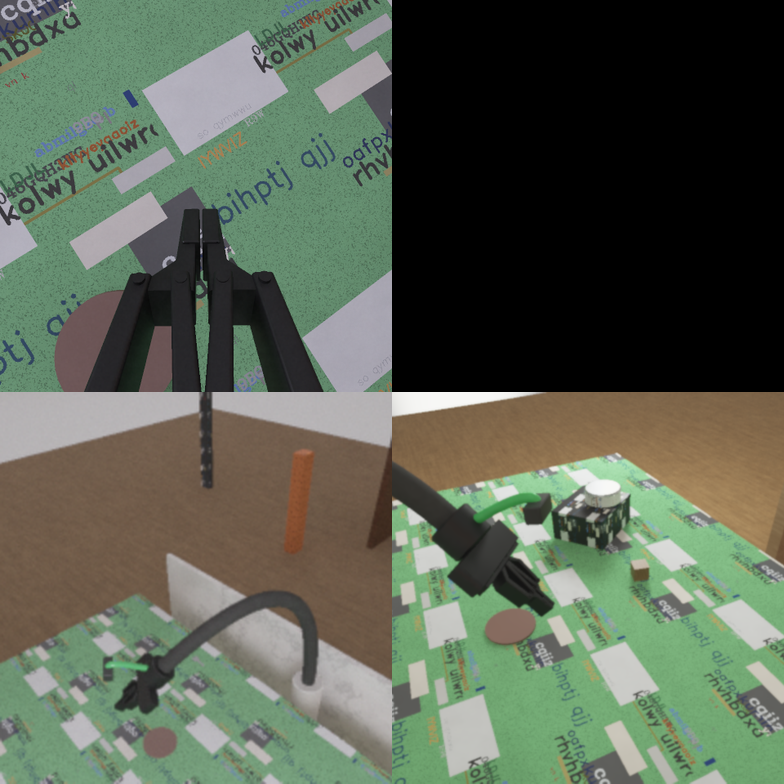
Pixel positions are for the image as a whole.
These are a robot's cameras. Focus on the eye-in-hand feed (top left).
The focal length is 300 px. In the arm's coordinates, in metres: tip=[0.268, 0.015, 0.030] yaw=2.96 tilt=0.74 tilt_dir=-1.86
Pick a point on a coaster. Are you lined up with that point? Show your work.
Coaster: at (89, 340)
Where the gripper would land, going straight down: (188, 226)
Offset right in the picture ≈ -0.076 m
Offset up in the picture ≈ -0.084 m
Picture right, in the arm's axes = (cos(yaw), sin(yaw)) = (cos(2.96), sin(2.96)) = (-0.984, 0.181)
Picture up, in the arm's axes = (-sin(yaw), cos(yaw)) = (-0.181, -0.984)
Move = offset right × picture right + offset up × picture up = -0.076 × (-0.984, 0.181) + (-0.084) × (-0.181, -0.984) = (0.090, 0.069) m
Target = tip + move = (0.268, 0.015) + (0.090, 0.069) = (0.358, 0.084) m
Distance to move = √(0.090² + 0.069²) = 0.113 m
Lined up (within 0.02 m)? 0.113 ≥ 0.02, so no
